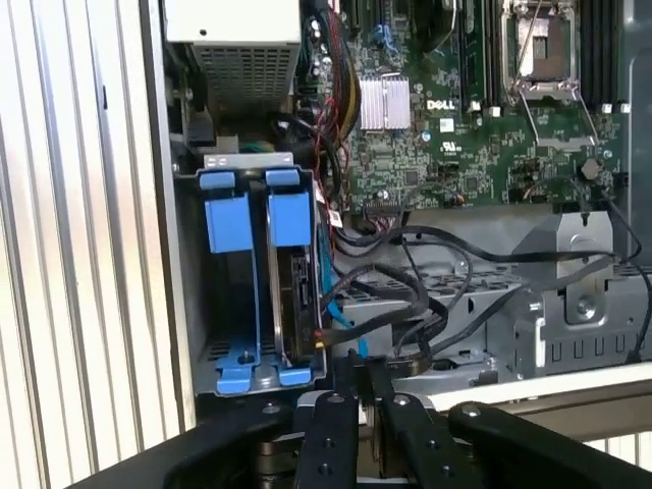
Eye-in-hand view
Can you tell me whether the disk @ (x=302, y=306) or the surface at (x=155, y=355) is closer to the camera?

disk @ (x=302, y=306)

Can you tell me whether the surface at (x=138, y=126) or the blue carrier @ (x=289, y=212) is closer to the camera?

blue carrier @ (x=289, y=212)

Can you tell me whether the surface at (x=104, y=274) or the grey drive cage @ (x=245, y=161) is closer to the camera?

grey drive cage @ (x=245, y=161)

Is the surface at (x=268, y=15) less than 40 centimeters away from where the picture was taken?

Yes

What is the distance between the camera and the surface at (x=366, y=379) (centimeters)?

14.1

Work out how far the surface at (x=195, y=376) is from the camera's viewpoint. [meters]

0.200

